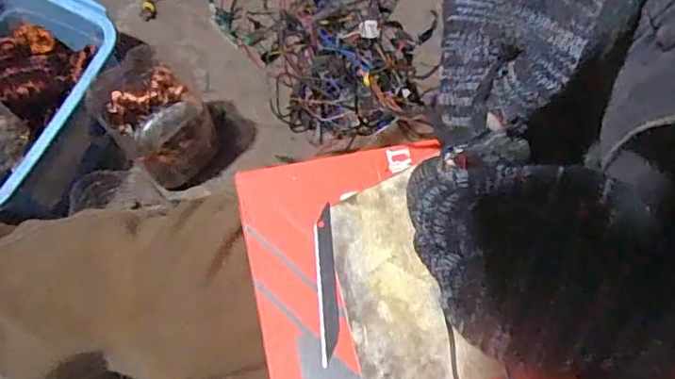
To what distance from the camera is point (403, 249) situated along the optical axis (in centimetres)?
30.3

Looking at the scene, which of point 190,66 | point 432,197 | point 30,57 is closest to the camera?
point 432,197

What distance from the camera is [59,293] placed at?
0.405 m

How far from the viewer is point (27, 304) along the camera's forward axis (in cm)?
43.7

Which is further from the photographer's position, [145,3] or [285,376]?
[145,3]

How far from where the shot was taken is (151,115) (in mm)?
664

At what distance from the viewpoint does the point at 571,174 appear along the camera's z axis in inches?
9.26

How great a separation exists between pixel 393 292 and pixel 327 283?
0.113 feet

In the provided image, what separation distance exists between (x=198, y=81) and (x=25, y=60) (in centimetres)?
21.6

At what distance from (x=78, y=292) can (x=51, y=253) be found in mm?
56

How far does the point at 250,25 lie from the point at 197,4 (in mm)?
89

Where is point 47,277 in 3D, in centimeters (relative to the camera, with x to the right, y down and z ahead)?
(-21.3, 6.5, 42.0)

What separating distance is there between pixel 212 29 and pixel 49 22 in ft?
0.717

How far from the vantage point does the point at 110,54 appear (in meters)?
0.642

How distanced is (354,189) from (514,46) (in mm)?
112

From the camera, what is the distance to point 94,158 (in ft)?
2.339

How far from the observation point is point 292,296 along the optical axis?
0.948ft

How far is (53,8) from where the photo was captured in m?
0.698

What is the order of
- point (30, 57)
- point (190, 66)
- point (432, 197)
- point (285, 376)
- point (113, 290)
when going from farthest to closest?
point (190, 66)
point (30, 57)
point (113, 290)
point (285, 376)
point (432, 197)

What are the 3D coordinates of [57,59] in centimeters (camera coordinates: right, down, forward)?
(-35.5, -16.4, 72.4)

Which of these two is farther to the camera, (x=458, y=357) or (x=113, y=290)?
(x=113, y=290)

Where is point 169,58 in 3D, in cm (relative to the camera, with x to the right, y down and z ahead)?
(-24.3, -18.8, 82.5)
